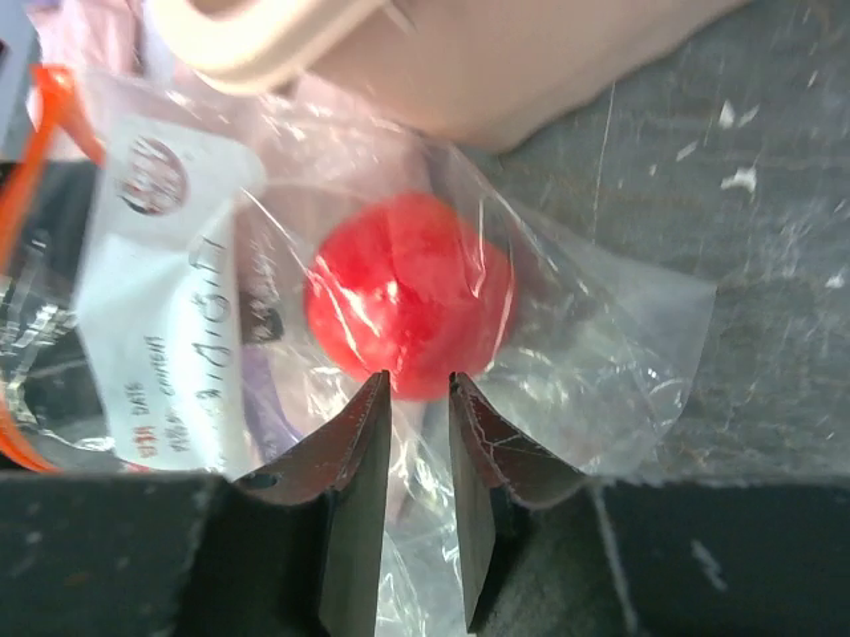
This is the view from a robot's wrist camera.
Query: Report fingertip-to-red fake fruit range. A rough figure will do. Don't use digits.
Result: three centimetres
